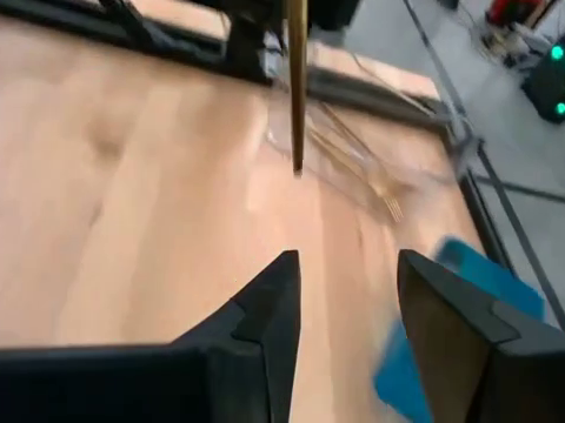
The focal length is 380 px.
range to the point at (x=421, y=217) (inches):
20
measured depth of the point at (x=432, y=145) (inches):
25
far object the point at (x=68, y=121) vs the point at (x=87, y=269):
point at (x=68, y=121)
closer to camera (the point at (x=544, y=226) vs the point at (x=15, y=18)):
point at (x=15, y=18)
viewer distance to the point at (x=509, y=51) (inches):
129
est. distance the point at (x=432, y=145) to the point at (x=421, y=217) (inches):
7
